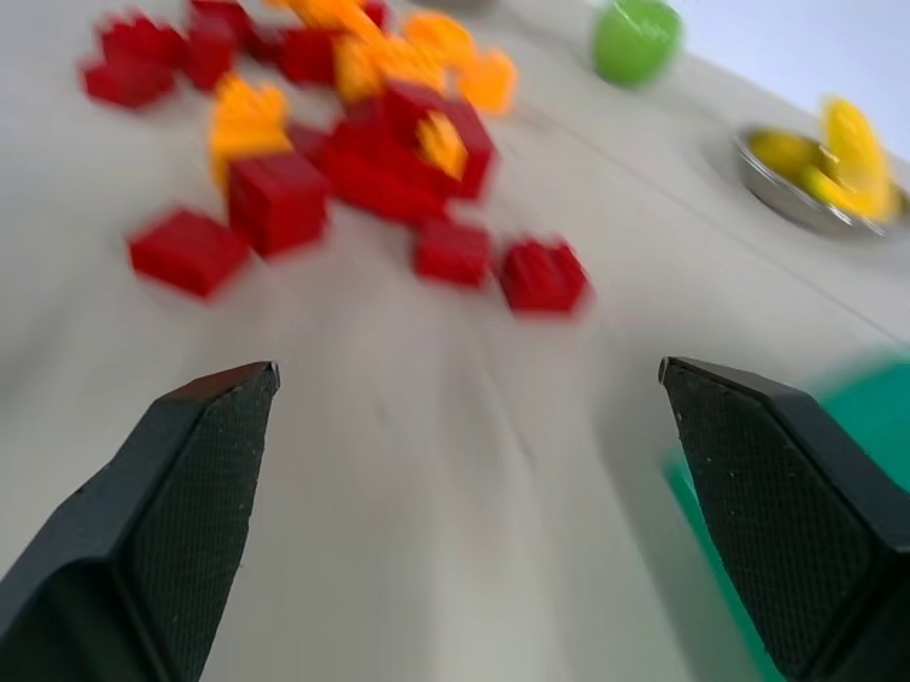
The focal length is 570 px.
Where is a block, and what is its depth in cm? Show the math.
Position in the image: (188, 252)
Endpoints: (140, 231), (237, 270)
Size in pixels = √((237 − 140)² + (270 − 231)²) = 105 px
Real size ≈ 3.5 cm
Depth = focal length × real size / size in pixels = 570 × 3.5 / 105 = 19.0 cm
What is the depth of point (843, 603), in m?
0.060
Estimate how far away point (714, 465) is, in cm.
8.6
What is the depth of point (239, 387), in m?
0.085
